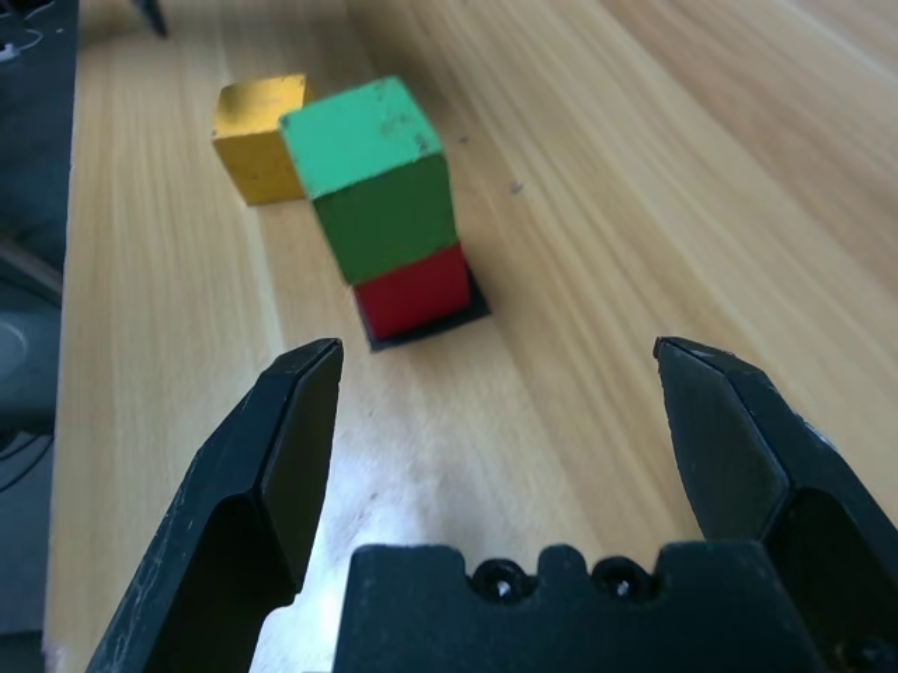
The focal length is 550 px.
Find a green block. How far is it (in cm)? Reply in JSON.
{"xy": [366, 150], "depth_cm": 15.5}
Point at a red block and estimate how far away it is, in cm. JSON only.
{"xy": [425, 290], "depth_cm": 19.8}
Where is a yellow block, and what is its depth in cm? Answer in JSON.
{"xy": [247, 140], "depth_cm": 23.5}
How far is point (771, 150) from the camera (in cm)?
24.8
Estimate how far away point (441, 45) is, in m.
0.322
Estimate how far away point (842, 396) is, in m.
0.182
